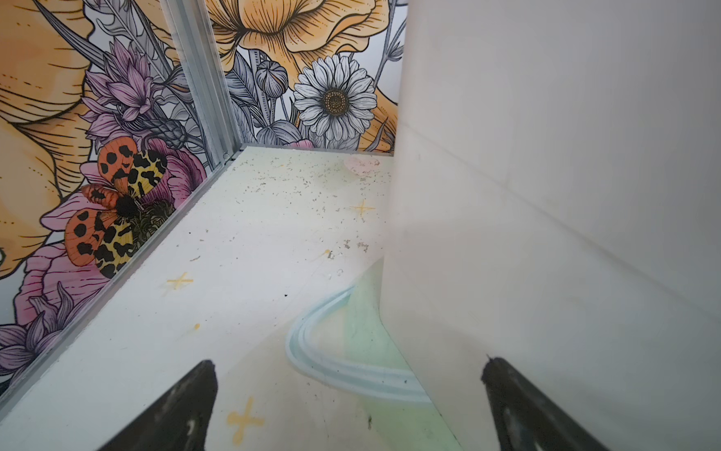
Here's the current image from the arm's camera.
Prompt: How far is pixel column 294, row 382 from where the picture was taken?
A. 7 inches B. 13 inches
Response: A.

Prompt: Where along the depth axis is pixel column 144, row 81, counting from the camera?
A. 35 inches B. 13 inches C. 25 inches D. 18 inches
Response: B.

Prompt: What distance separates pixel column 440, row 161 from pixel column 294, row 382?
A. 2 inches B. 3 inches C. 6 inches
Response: C.

